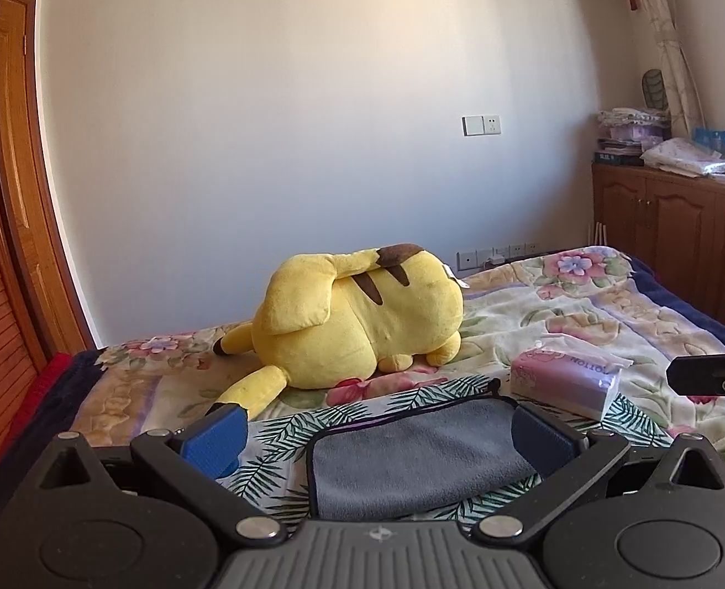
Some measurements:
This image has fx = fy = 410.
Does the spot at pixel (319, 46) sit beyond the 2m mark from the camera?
no

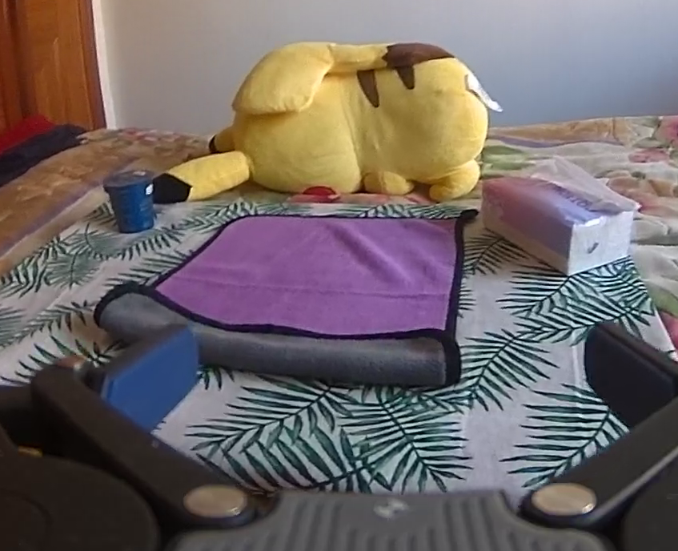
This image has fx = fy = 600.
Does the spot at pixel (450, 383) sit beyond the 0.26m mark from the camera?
yes

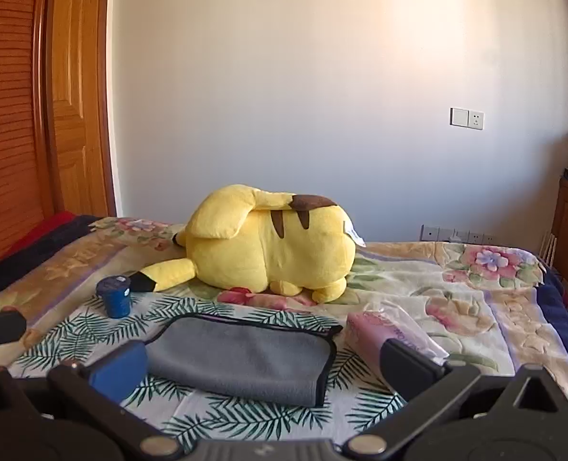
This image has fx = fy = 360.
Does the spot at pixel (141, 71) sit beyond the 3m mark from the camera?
no

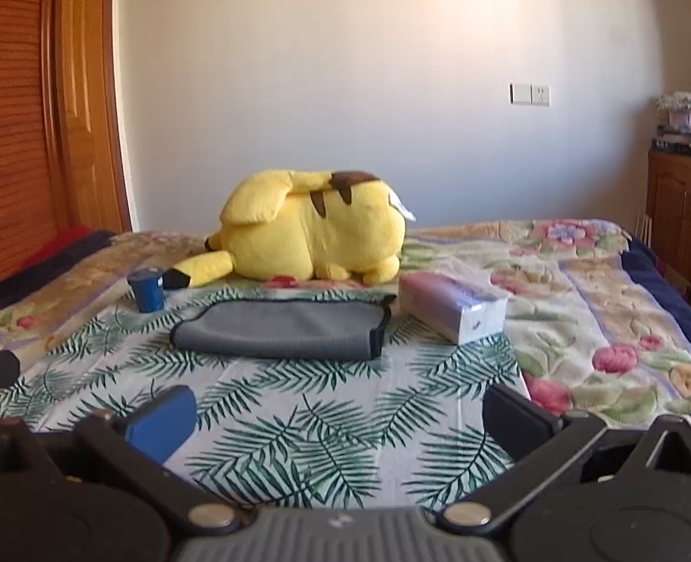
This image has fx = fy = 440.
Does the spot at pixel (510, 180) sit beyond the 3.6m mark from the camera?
no

